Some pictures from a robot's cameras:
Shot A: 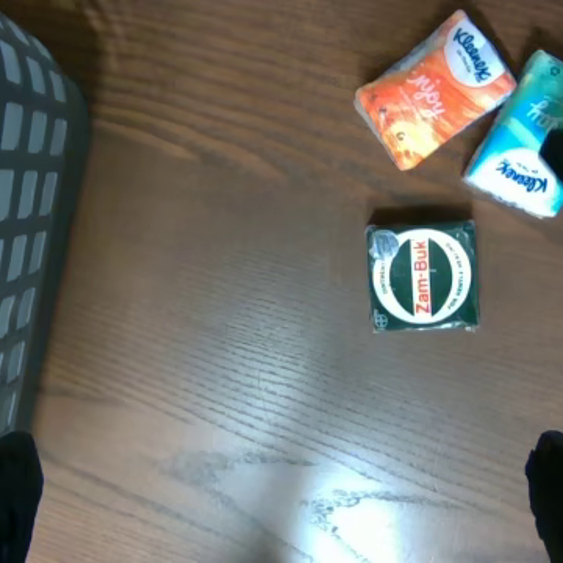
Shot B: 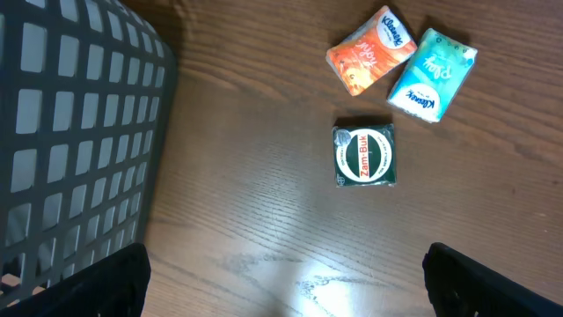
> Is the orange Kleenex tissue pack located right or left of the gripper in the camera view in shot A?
Right.
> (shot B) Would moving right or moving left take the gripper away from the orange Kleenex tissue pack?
Left.
